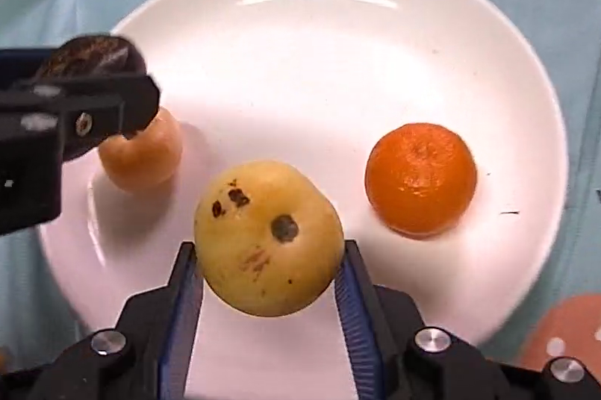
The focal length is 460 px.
Operator: Would moving the gripper leftward in the image take it from the small tan fruit at 142,159 toward the spotted yellow fruit at 267,248?
Robot: No.
Operator: If the small tan fruit at 142,159 and the spotted yellow fruit at 267,248 were packed in a box in reverse order from how the photo shows them, which side would the spotted yellow fruit at 267,248 be on, left or right?
Robot: Left.
Operator: If a photographer sorted just the spotted yellow fruit at 267,248 and the small tan fruit at 142,159 into near and far layers, would the small tan fruit at 142,159 go in the foreground or the background?
Robot: The background.
